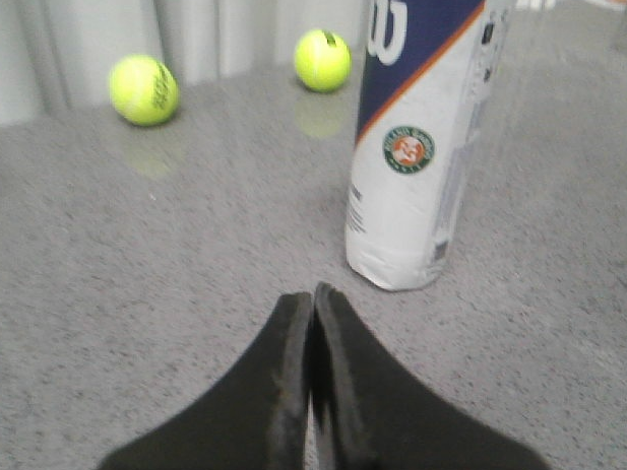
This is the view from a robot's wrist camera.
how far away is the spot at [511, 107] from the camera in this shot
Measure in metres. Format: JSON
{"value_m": 0.642}

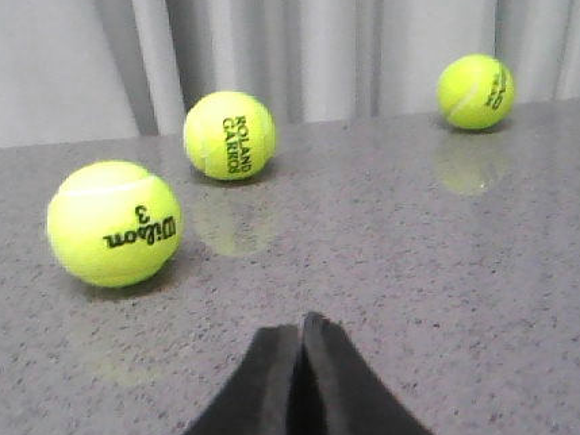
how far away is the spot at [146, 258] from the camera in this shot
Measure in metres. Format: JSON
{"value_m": 0.345}

